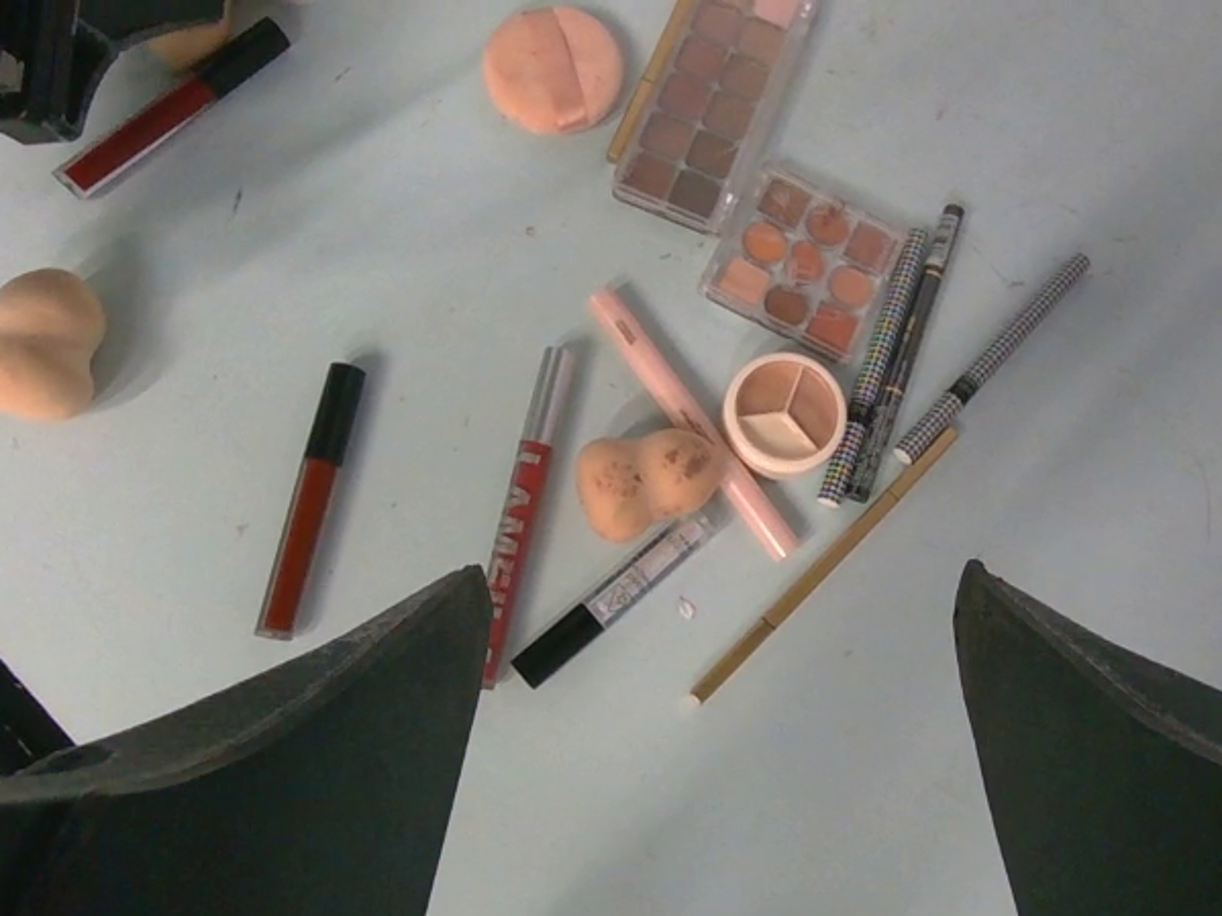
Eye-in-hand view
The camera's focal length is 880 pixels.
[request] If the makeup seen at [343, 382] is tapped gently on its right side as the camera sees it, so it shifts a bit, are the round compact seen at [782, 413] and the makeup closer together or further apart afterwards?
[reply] further apart
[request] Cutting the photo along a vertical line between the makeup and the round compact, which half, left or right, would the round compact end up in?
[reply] right
